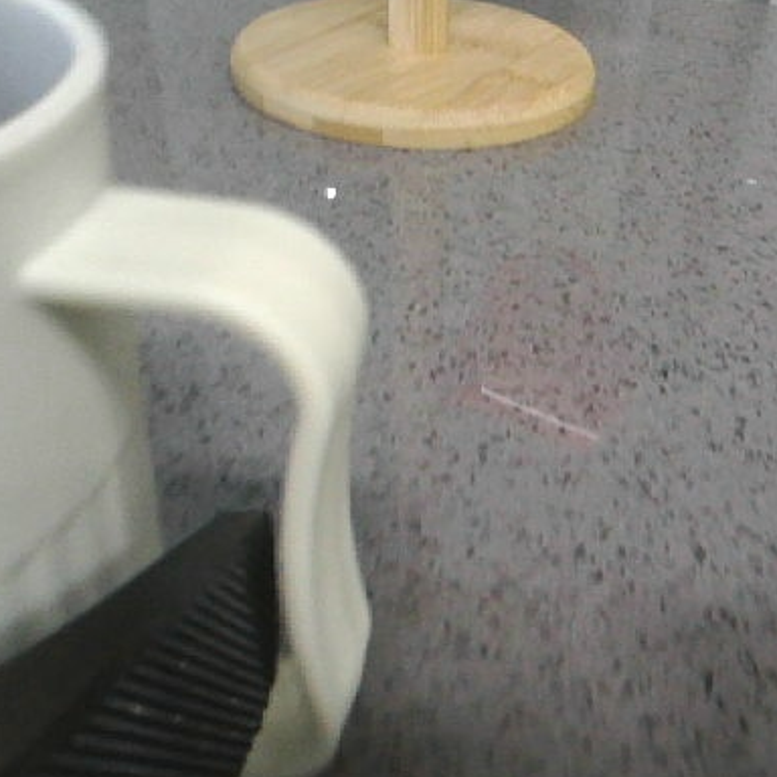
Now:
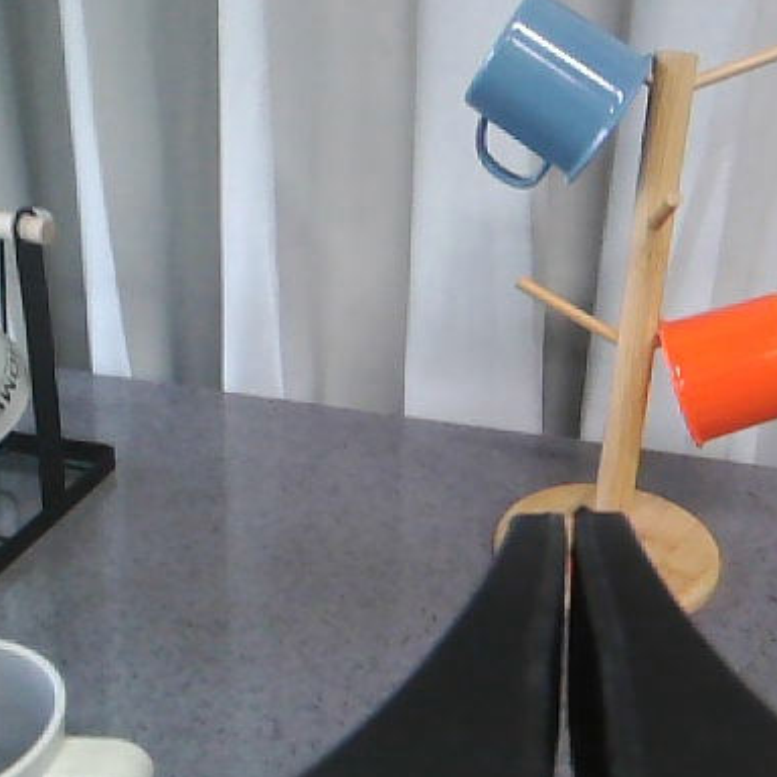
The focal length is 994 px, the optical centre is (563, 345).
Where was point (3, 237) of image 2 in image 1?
out of view
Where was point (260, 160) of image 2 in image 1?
out of view
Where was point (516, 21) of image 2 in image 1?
out of view
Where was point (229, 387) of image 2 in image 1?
out of view
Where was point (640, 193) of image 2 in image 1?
out of view
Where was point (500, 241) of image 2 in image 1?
out of view
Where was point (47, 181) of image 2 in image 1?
out of view
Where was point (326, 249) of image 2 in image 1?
out of view
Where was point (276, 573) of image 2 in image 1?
out of view
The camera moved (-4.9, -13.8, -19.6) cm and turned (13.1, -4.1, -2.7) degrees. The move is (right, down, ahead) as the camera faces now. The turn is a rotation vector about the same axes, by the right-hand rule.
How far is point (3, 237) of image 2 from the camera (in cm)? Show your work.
Same point in image 1: out of view, so can't triangulate
Estimated depth ≈ 51.4 cm
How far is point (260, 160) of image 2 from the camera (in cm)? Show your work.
Same point in image 1: out of view, so can't triangulate
Estimated depth ≈ 66.6 cm
